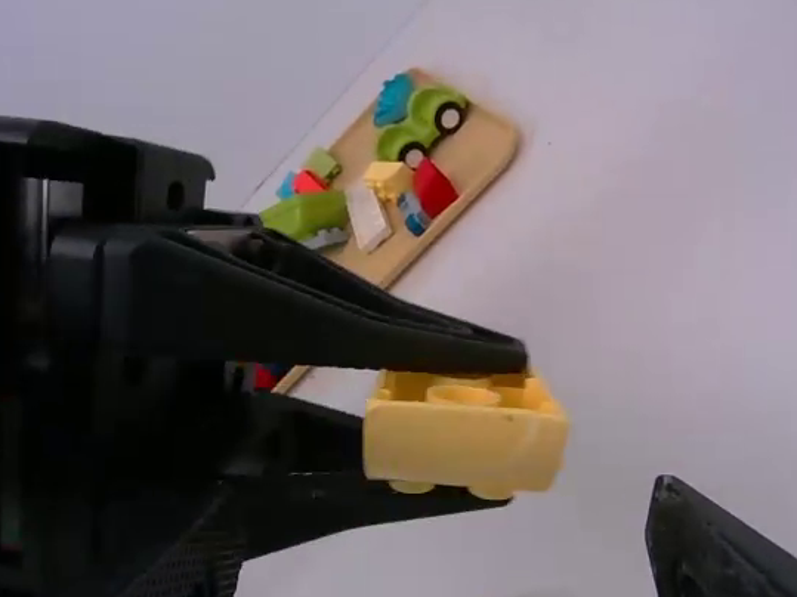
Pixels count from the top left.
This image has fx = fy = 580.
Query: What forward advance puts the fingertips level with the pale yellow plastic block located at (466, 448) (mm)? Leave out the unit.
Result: 7
